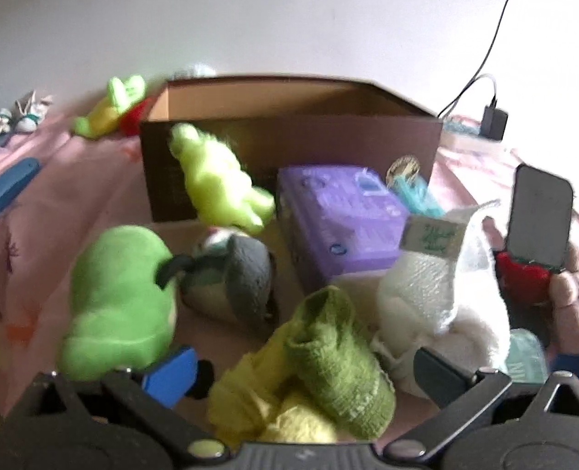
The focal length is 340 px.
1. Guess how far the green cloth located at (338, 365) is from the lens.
12.2 cm
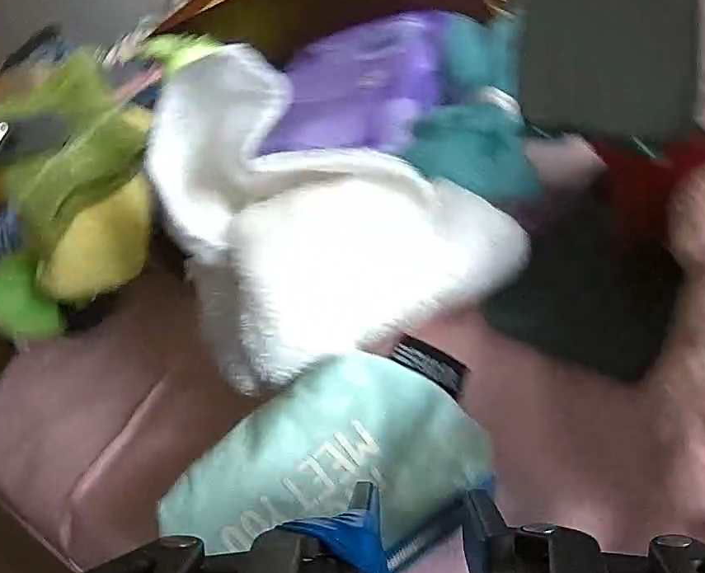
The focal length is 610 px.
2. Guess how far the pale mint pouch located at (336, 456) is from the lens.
16.3 cm
